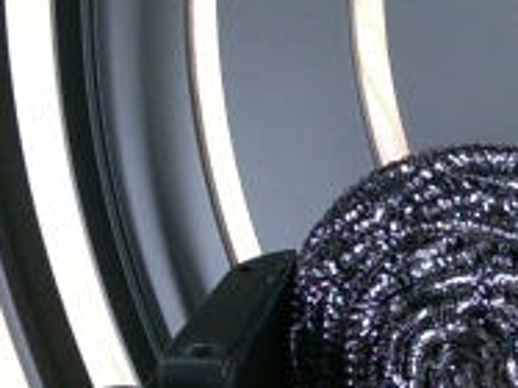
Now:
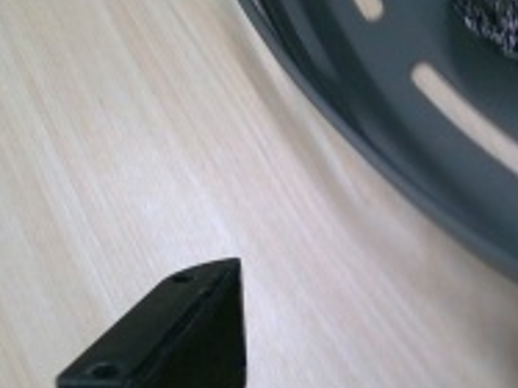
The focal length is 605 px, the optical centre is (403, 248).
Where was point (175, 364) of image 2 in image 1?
on the gripper
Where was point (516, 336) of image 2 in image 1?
out of view
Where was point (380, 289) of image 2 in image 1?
out of view
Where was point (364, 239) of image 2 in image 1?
out of view
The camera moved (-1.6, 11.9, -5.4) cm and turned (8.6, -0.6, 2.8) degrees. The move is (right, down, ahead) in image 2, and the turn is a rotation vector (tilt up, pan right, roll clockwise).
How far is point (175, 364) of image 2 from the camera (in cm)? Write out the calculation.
Match in image 1: it moves with the camera, so can't triangulate
Depth ≈ 7.3 cm
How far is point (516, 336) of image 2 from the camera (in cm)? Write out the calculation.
Match in image 1: out of view, so can't triangulate
Depth ≈ 17.2 cm
